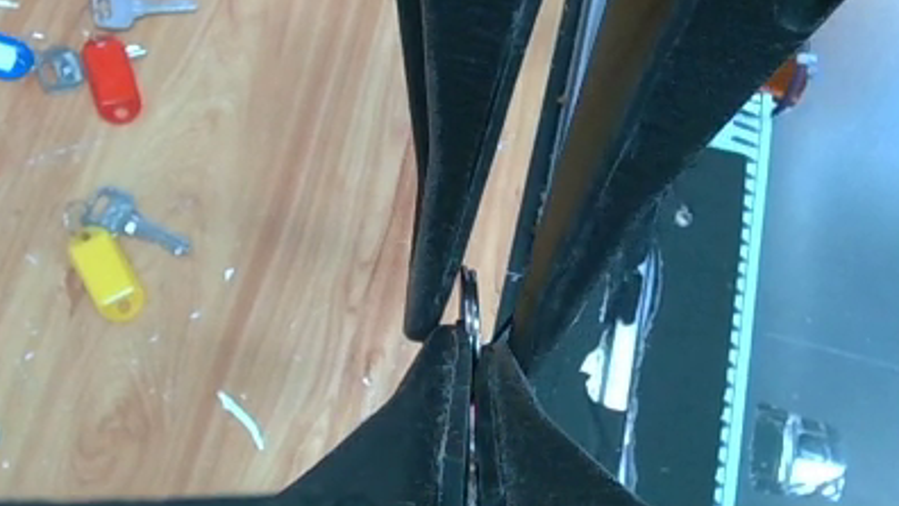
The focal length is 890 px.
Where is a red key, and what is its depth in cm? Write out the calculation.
Pixel: (105, 55)
Edges: (99, 36), (124, 124)
Size in the image = √((124 − 99)² + (124 − 36)²) = 91 px
Physical size ≈ 4.7 cm
Depth = focal length × physical size ÷ size in the image = 890 × 4.7 ÷ 91 = 46.0 cm
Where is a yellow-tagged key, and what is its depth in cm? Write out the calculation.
Pixel: (105, 271)
Edges: (84, 231), (131, 319)
Size in the image = √((131 − 84)² + (319 − 231)²) = 100 px
Physical size ≈ 4.8 cm
Depth = focal length × physical size ÷ size in the image = 890 × 4.8 ÷ 100 = 42.7 cm
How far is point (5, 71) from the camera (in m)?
0.44
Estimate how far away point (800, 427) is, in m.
0.49
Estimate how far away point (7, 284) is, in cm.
40.9
